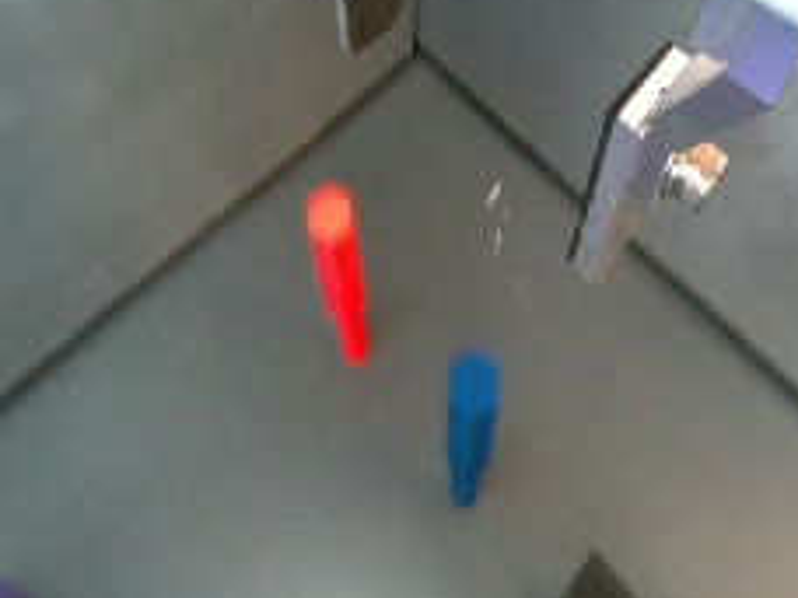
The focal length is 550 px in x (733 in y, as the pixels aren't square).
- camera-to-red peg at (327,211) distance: 25.1 centimeters
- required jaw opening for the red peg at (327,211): 2.0 centimeters
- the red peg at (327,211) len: 10.0 centimeters
